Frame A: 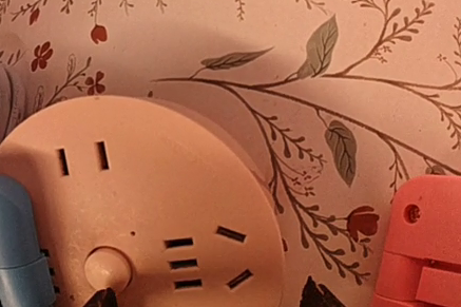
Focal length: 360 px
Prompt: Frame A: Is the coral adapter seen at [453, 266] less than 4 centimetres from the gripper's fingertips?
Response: No

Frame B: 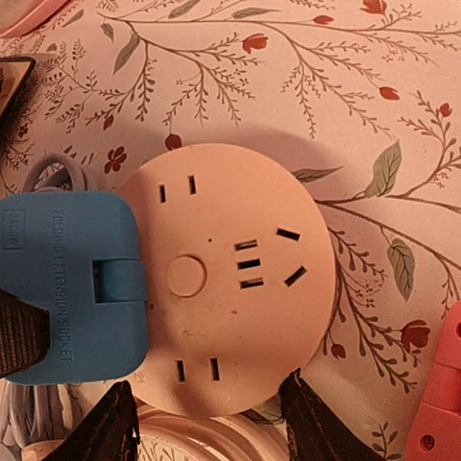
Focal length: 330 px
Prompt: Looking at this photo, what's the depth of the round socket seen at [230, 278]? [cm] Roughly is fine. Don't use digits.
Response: Eleven centimetres

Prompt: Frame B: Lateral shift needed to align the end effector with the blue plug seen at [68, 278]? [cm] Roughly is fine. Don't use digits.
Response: Four centimetres to the left

